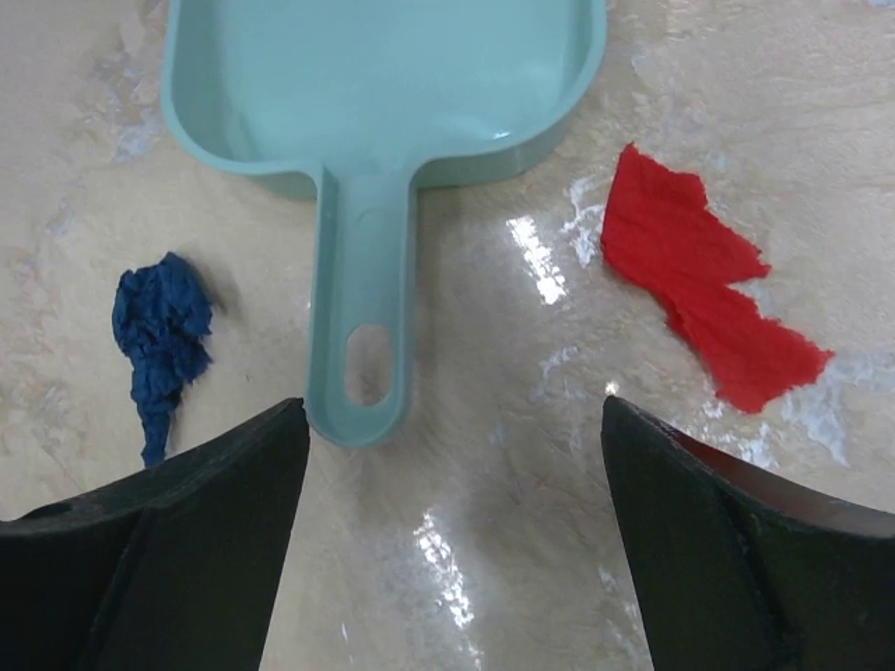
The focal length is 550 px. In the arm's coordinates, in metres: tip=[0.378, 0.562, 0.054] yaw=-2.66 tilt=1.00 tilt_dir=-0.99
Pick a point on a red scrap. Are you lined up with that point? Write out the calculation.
Red scrap: pixel (663, 241)
Spot straight below the gripper: (468, 409)
Error right in the picture ~ 0.062 m
Error up in the picture ~ 0.052 m
Picture right, in the arm's axes = (cos(yaw), sin(yaw)) = (cos(-2.66), sin(-2.66)) = (-0.886, -0.463)
Picture up, in the arm's axes = (-sin(yaw), cos(yaw)) = (0.463, -0.886)
Move = error right * picture right + error up * picture up = 0.062 * (-0.886, -0.463) + 0.052 * (0.463, -0.886) = (-0.031, -0.075) m
Target = tip + move = (0.378, 0.562) + (-0.031, -0.075) = (0.347, 0.487) m
Length of the move = sqrt((-0.031)**2 + (-0.075)**2) = 0.081 m
Lined up (within 0.02 m)? 0.081 >= 0.02, so no
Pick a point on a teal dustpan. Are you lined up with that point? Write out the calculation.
Teal dustpan: pixel (374, 98)
Spot straight below the gripper: (468, 409)
Error right in the picture ~ -0.031 m
Error up in the picture ~ 0.107 m
Picture right, in the arm's axes = (cos(yaw), sin(yaw)) = (cos(-2.66), sin(-2.66)) = (-0.886, -0.463)
Picture up, in the arm's axes = (-sin(yaw), cos(yaw)) = (0.463, -0.886)
Move = error right * picture right + error up * picture up = -0.031 * (-0.886, -0.463) + 0.107 * (0.463, -0.886) = (0.077, -0.080) m
Target = tip + move = (0.378, 0.562) + (0.077, -0.080) = (0.455, 0.482) m
Length of the move = sqrt(0.077**2 + (-0.080)**2) = 0.111 m
Lined up (within 0.02 m)? 0.111 >= 0.02, so no
